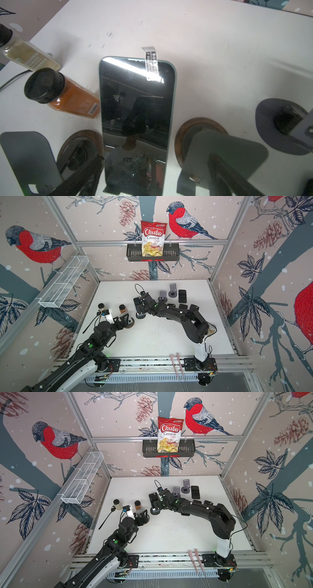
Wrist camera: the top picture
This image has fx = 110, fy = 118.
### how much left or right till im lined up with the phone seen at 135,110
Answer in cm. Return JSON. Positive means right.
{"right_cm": -1.8}

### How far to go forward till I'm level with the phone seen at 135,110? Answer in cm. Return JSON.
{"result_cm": 2.6}

